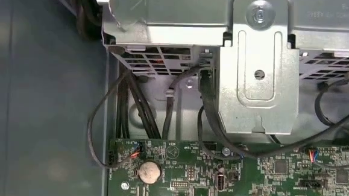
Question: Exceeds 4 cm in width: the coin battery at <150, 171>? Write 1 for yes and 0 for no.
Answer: 0

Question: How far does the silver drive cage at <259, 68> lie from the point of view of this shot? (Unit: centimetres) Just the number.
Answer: 14.4

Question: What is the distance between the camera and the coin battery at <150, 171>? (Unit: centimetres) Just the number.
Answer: 21.9

